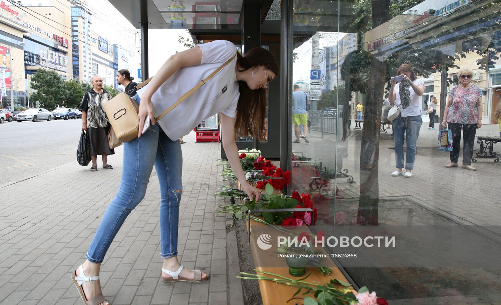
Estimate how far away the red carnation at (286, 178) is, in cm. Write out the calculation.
Edge pixels: (286, 170), (287, 185)
True size ≈ 16.2 cm
Apparent size = √((287 - 286)² + (185 - 170)²) = 15 px
Focal length ≈ 350 px
Distance = focal length × true size / apparent size = 350 × 16.2 / 15 = 378.0 cm
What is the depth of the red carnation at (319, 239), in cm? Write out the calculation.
Edge pixels: (322, 230), (321, 246)
True size ≈ 10.5 cm
Apparent size = √((322 - 321)² + (246 - 230)²) = 16 px
Distance = focal length × true size / apparent size = 350 × 10.5 / 16 = 229.7 cm
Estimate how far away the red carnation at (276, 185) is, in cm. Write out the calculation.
Edge pixels: (268, 182), (283, 182)
True size ≈ 15.9 cm
Apparent size = 283 - 268 = 15 px
Distance = focal length × true size / apparent size = 350 × 15.9 / 15 = 371.0 cm
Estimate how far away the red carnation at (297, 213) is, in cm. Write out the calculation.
Edge pixels: (298, 204), (298, 218)
True size ≈ 10.5 cm
Apparent size = 218 - 204 = 14 px
Distance = focal length × true size / apparent size = 350 × 10.5 / 14 = 262.5 cm
